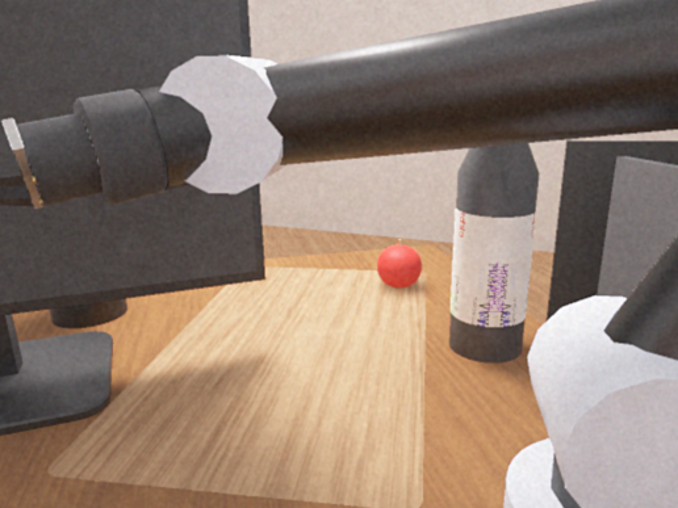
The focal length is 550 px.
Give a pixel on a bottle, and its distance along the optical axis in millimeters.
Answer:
(493, 252), 518 millimeters

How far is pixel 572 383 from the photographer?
285 mm

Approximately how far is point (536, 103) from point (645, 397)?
15.5 centimetres

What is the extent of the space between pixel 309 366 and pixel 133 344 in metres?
0.205

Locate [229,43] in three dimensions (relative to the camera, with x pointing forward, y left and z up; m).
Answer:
(0.501, 0.099, 0.189)

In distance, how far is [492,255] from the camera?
1.702ft

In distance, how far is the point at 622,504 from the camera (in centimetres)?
27.2

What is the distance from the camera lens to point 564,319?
33.7cm

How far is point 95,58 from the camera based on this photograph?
0.468 m

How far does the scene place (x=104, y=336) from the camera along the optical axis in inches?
23.67

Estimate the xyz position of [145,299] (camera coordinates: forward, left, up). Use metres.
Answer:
(0.730, 0.257, -0.061)

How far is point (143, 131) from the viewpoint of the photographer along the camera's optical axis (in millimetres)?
358

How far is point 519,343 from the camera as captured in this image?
0.558 metres
